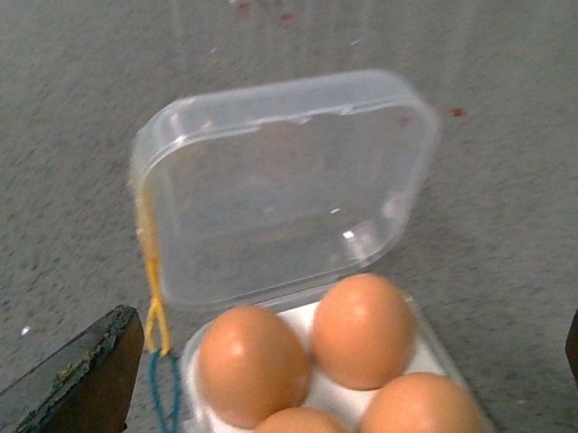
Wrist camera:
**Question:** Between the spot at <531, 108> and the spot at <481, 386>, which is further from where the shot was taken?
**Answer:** the spot at <531, 108>

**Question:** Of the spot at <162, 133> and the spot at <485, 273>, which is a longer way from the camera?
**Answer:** the spot at <485, 273>

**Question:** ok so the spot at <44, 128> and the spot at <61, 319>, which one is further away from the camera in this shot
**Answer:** the spot at <44, 128>

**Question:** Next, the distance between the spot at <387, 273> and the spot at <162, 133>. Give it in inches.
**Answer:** 7.0 inches

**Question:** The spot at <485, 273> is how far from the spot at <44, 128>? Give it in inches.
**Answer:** 12.5 inches

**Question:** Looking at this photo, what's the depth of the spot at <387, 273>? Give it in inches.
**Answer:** 11.5 inches

